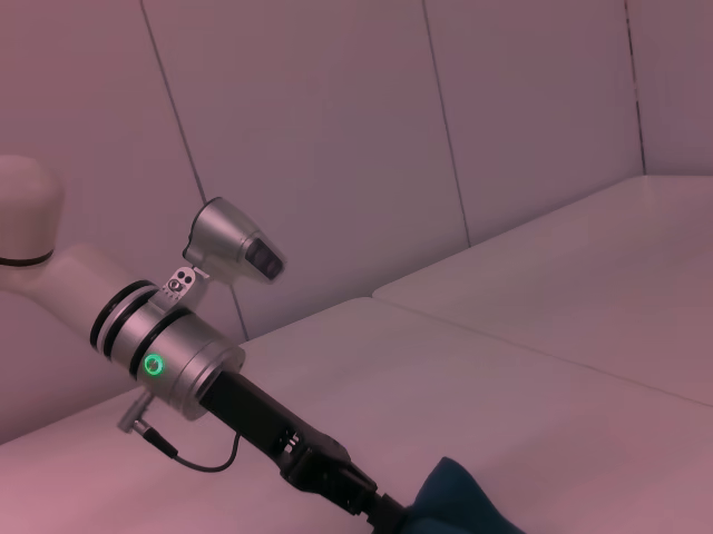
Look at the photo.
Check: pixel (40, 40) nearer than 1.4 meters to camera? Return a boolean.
true

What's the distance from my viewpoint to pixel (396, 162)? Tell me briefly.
Estimated at 1.009 meters.

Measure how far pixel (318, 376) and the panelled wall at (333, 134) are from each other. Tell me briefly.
Best guess: 0.372 meters.

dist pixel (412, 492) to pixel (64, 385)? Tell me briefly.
I get 0.544 meters.

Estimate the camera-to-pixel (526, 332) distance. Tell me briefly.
Around 0.725 meters.

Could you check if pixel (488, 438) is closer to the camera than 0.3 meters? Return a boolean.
false

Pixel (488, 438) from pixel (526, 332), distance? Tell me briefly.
roughly 0.201 meters

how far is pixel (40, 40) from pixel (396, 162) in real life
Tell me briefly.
Somewhere around 0.488 meters.

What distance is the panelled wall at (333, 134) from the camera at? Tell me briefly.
Depth: 0.957 meters.

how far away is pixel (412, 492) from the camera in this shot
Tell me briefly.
Close to 0.511 meters.

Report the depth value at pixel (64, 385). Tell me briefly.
Roughly 0.862 meters from the viewpoint.

